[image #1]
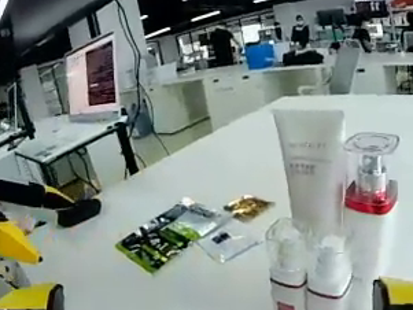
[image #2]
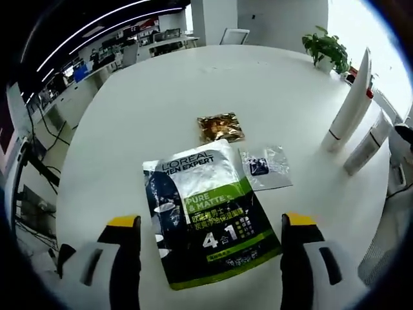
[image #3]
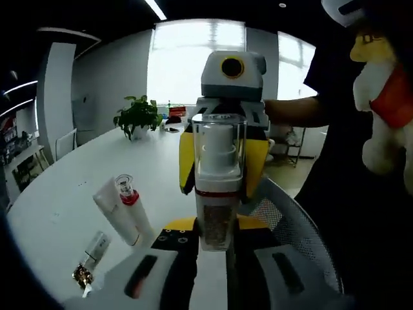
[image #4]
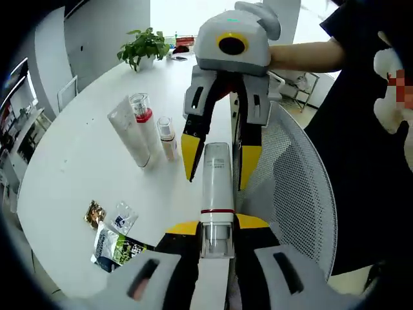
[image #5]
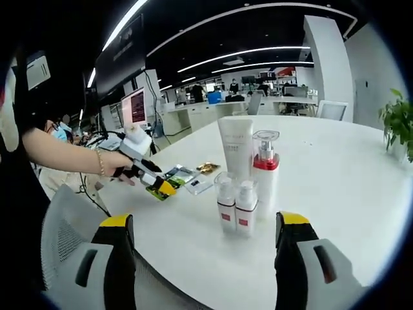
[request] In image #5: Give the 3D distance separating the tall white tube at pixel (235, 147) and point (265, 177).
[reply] 6.8 cm
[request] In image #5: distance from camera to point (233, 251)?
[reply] 18.9 cm
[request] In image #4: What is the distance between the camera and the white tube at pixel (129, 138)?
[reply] 21.6 cm
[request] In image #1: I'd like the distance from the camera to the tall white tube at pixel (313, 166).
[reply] 21.5 cm
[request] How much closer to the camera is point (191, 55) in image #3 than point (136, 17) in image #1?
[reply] 277.6 cm
